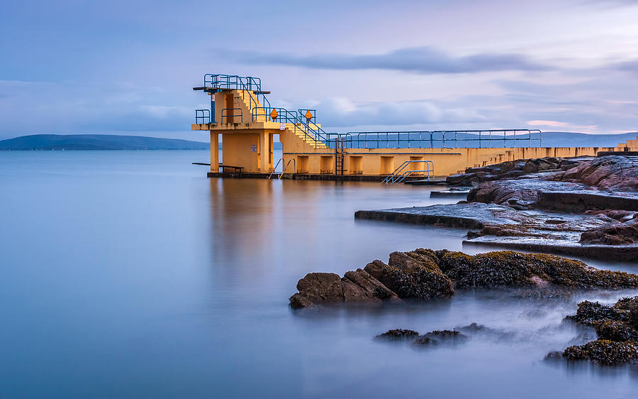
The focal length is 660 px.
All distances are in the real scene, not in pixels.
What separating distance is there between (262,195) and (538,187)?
9.23 meters

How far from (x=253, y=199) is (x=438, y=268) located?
43.2ft

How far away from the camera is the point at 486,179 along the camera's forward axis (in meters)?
22.5

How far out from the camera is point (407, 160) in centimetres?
3045

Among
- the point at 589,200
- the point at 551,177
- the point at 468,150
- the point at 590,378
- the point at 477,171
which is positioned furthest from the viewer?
the point at 468,150

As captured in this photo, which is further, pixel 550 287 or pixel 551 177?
pixel 551 177

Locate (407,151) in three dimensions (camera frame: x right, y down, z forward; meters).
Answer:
(4.07, -2.19, 30.17)

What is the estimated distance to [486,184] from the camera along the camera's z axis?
16.4 m

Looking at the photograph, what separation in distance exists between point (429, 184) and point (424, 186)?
9.1 inches

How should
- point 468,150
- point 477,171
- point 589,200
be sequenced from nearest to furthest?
point 589,200 < point 477,171 < point 468,150

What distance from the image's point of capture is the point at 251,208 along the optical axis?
54.4ft

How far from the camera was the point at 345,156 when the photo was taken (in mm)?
31156

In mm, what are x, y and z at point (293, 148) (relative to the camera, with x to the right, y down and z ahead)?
(-1258, -2499, 32062)

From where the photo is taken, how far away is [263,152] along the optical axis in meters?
31.5

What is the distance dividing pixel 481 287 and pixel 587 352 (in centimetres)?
209

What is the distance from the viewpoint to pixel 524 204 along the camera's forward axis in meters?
13.1

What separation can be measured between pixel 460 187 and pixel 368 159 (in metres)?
9.25

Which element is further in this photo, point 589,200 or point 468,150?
point 468,150

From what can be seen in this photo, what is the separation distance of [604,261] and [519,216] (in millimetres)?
3592

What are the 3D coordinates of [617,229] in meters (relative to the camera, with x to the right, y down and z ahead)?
(3.92, 0.40, 8.66)

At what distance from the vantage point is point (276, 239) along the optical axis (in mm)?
10914

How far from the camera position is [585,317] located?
543cm

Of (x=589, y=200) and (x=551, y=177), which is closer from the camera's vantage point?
(x=589, y=200)
